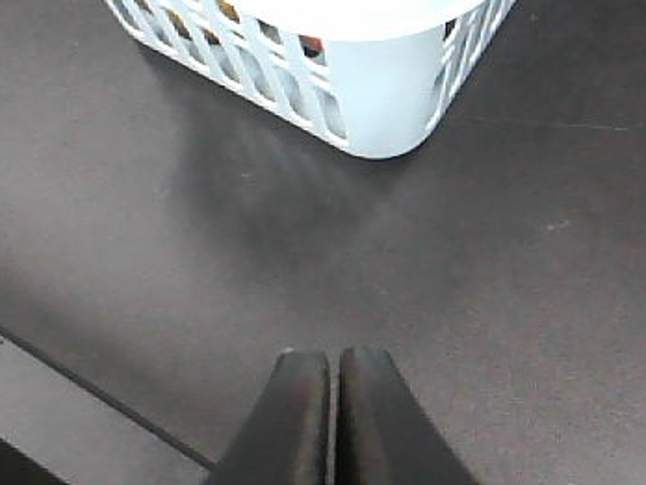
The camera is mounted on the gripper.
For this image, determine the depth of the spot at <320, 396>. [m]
0.105 m
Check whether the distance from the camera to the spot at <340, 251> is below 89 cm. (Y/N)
Y
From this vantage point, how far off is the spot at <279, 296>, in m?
0.352 m
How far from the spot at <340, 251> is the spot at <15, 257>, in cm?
12.6 cm
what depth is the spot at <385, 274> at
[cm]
35.4 cm
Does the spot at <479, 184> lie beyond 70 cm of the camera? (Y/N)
N
